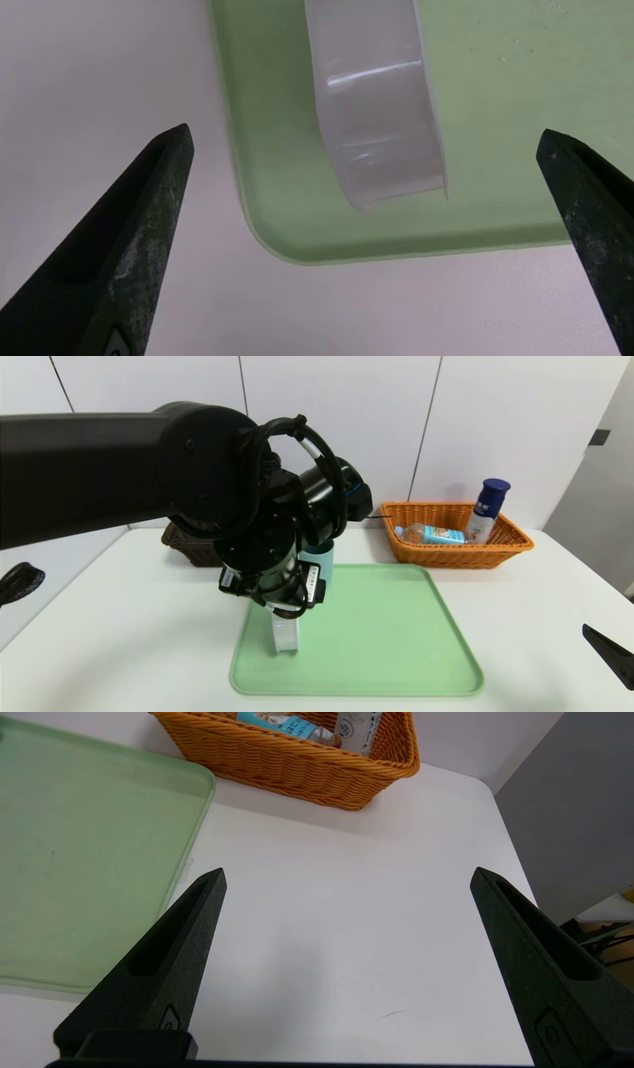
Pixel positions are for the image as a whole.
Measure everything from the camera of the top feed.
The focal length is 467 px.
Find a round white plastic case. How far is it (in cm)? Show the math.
Pixel: (372, 90)
Edge pixels: (314, 84), (423, 63)
Size in the image = sqrt((423 - 314)**2 + (84 - 63)**2) = 111 px
Physical size ~ 3.3 cm
Depth = focal length * physical size / size in the image = 467 * 3.3 / 111 = 13.9 cm
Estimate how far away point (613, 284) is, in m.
0.092
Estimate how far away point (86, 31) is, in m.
0.255
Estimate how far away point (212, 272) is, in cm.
27.1
